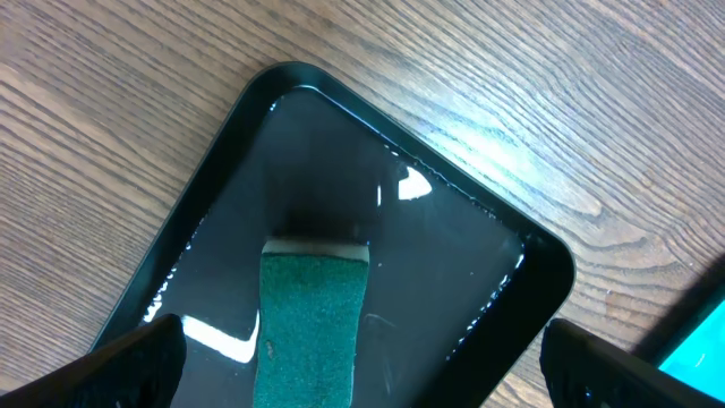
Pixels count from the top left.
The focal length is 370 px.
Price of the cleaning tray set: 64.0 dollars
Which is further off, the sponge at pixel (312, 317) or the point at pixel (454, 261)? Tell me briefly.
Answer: the point at pixel (454, 261)
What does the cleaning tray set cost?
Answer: 64.0 dollars
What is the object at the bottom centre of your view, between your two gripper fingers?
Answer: It is a sponge with a green scouring side.
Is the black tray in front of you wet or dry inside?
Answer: Wet, with liquid in it
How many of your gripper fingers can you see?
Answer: Two gripper fingers are visible.
